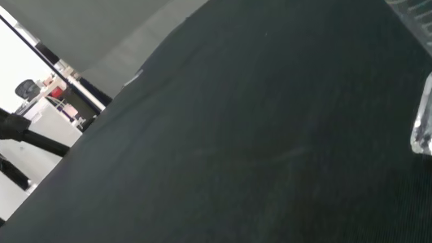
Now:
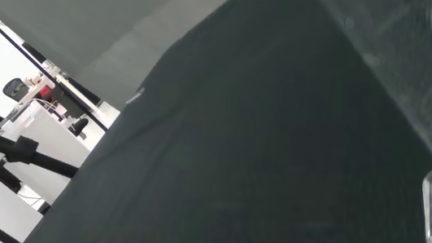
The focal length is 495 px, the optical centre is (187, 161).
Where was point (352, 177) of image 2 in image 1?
[336, 102]
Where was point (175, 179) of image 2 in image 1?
[159, 139]
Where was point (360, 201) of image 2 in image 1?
[343, 122]
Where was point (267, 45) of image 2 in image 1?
[264, 8]
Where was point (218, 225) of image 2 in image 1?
[194, 171]
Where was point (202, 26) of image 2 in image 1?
[205, 7]
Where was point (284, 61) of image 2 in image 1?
[279, 17]
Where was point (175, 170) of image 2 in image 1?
[160, 130]
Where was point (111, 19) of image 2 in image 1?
[120, 15]
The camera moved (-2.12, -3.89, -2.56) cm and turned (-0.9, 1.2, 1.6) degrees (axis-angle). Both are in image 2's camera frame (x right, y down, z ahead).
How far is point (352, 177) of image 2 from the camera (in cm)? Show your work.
In image 1: (336, 102)
Lens distortion: small
Without the rotation = (336, 102) rotated by (0.9, -1.2, -1.6) degrees = (323, 90)
Parallax in y = 90 - 177 = -87 px
Pixels from centre = 90 - 161 = -71 px
Depth = (focal length × move down - pixels from centre × move ahead) / parallax = (495 × (-3.89) - (-71) × (-2.56)) / (-87) = (-1925.55 - 181.76) / (-87) = -2107.31 / (-87) = 24.2 cm
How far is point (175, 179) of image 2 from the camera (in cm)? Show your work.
In image 1: (159, 139)
Lens distortion: small
Without the rotation = (159, 139) rotated by (0.9, -1.2, -1.6) degrees = (148, 132)
Parallax in y = 132 - 179 = -47 px
Pixels from centre = 132 - 161 = -29 px
Depth = (focal length × move down - pixels from centre × move ahead) / parallax = (495 × (-3.89) - (-29) × (-2.56)) / (-47) = (-1925.55 - 74.24) / (-47) = -1999.79 / (-47) = 42.5 cm
